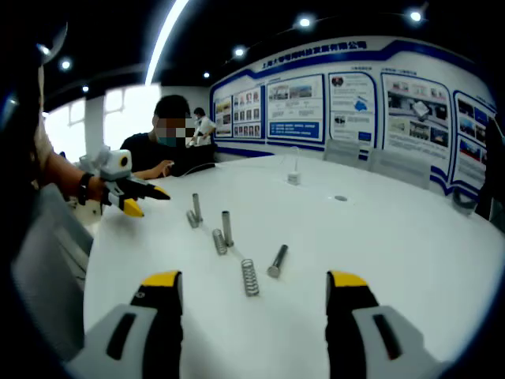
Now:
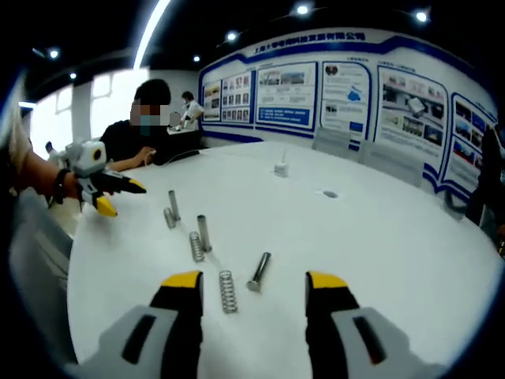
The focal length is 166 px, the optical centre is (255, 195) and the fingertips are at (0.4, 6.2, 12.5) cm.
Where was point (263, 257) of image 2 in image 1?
[281, 248]
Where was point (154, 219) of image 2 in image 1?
[177, 221]
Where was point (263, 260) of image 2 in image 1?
[281, 252]
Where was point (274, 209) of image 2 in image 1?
[289, 211]
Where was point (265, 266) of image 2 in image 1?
[283, 256]
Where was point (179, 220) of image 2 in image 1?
[201, 221]
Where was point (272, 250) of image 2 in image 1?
[288, 244]
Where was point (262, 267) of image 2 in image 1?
[280, 255]
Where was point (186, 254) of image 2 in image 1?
[209, 249]
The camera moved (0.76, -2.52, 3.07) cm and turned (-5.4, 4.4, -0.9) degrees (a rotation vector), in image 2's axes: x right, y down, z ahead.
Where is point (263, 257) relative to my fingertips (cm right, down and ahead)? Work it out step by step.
In image 1: (281, 248)
Lens distortion: small
Corrected for the turn = (281, 248) rotated by (5.4, -4.4, 0.9) degrees = (267, 231)
Shift in y = 231 - 257 = -26 px
Pixels from centre = 231 - 195 = 36 px
Depth = (focal length × move down - pixels from centre × move ahead) / shift = (166 × (-2.52) - 36 × 3.07) / (-26) = (-418.32 - 110.52) / (-26) = -528.84 / (-26) = 20.3 cm
Right of the camera ≈ 1.0 cm
Down from the camera ≈ 8.0 cm
Offset = (right, down, depth) - fingertips = (1.0, 8.0, 20.3) - (0.4, 6.2, 12.5) = (0.6, 1.8, 7.8) cm
If I closed now, would that point be between the fingertips? no
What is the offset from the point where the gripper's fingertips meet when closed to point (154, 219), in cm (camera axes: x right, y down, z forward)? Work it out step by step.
In image 1: (177, 221)
Lens distortion: too large to triangulate
Estimated depth ≈ 27.5 cm
Right of the camera ≈ -19.5 cm
Down from the camera ≈ 4.8 cm
Offset = (right, down, depth) - fingertips = (-19.5, 4.8, 27.5) - (0.4, 6.2, 12.5) = (-19.9, -1.4, 15.0) cm
If I closed now, would that point be between the fingertips? no
